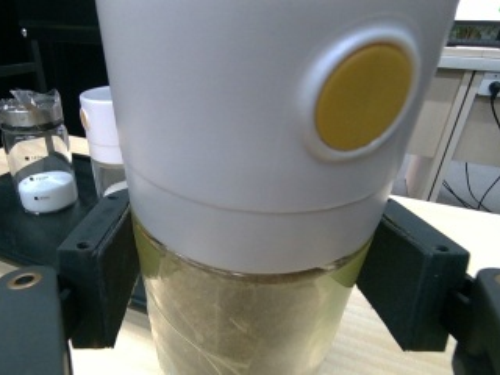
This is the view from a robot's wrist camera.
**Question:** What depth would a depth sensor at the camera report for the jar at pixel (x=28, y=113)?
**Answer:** 300 millimeters.

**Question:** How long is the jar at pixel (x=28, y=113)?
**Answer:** 118 millimeters.

